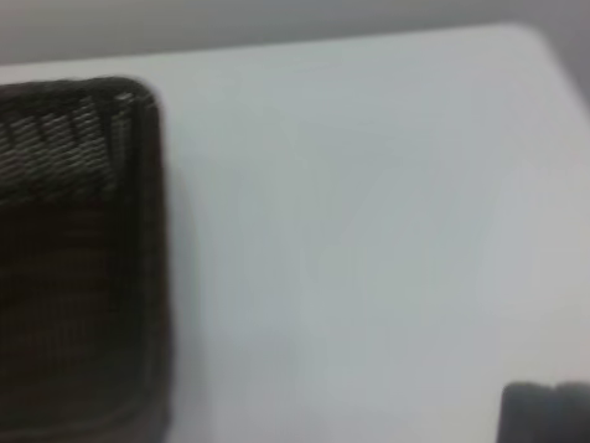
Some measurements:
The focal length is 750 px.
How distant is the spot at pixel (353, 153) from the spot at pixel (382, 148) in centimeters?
Around 2 cm, point to point.
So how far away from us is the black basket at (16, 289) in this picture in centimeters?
Estimated at 51 cm.
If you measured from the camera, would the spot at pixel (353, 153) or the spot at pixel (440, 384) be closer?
The spot at pixel (440, 384) is the nearer one.
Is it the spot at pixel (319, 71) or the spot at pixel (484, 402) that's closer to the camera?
The spot at pixel (484, 402), it seems.
